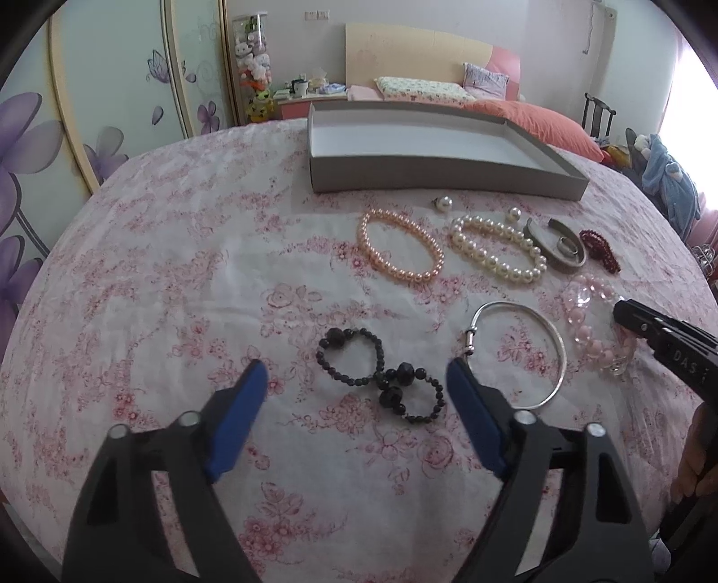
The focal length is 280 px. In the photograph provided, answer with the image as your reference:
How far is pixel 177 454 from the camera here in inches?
1.96

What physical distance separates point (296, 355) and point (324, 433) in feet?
0.14

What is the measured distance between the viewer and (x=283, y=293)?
15.6 centimetres

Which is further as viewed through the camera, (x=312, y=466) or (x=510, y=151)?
(x=510, y=151)

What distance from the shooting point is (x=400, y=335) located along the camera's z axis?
142mm

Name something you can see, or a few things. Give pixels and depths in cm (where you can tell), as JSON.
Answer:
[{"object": "empty grey box", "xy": [440, 173], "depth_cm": 21.5}, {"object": "black bead bracelet", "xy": [382, 381]}, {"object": "peach pearl bracelet", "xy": [400, 247]}, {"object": "white pearl bracelet", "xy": [498, 249]}, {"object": "thin silver bangle", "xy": [521, 354]}]

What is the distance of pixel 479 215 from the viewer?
0.689 ft

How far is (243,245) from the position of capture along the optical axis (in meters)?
0.18

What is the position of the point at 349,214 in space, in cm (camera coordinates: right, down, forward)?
(-0.7, -5.9, 20.3)

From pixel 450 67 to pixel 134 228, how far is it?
233.3 cm

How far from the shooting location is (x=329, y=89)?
151.0 centimetres

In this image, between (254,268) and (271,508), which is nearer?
(271,508)

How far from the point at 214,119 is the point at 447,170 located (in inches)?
72.44

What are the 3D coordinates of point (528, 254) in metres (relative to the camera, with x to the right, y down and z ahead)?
(0.134, -0.030, 0.185)

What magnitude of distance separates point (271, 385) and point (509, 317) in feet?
0.46

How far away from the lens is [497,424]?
2.62 inches

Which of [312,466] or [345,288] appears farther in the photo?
[345,288]

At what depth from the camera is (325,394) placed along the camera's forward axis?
0.398 feet
